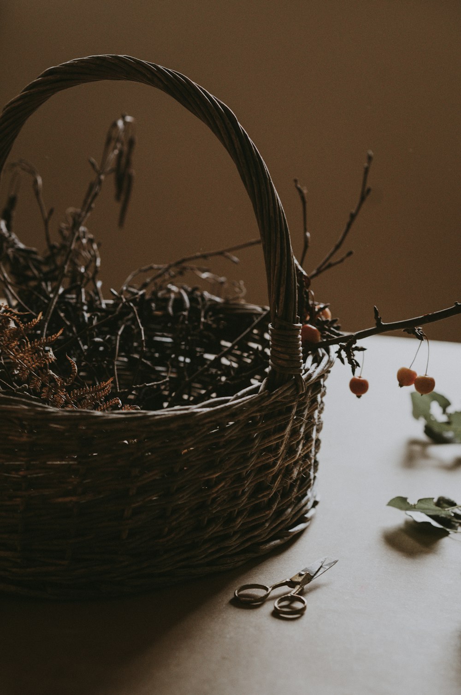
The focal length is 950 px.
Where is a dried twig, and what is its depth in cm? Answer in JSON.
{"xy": [349, 222], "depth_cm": 97.1}
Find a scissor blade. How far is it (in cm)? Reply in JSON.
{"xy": [313, 570], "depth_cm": 81.3}
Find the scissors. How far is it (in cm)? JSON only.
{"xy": [291, 597], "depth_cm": 78.4}
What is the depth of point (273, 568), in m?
0.825
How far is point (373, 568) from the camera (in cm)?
83.9
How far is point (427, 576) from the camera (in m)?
0.832
